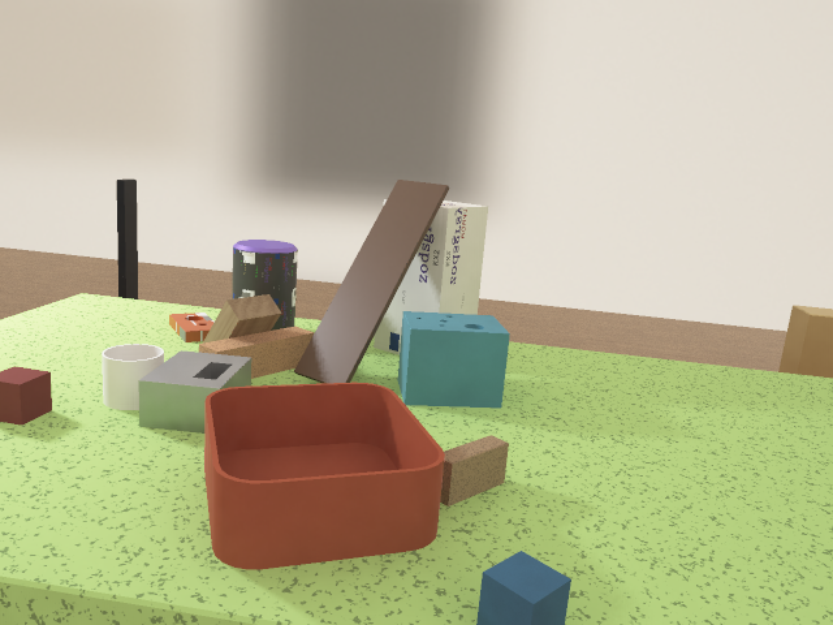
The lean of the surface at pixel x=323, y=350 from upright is 38 deg.
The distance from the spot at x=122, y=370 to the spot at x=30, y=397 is 70 mm.
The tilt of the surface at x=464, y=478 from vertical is 0 deg.
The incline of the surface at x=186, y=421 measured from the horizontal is 90 deg.
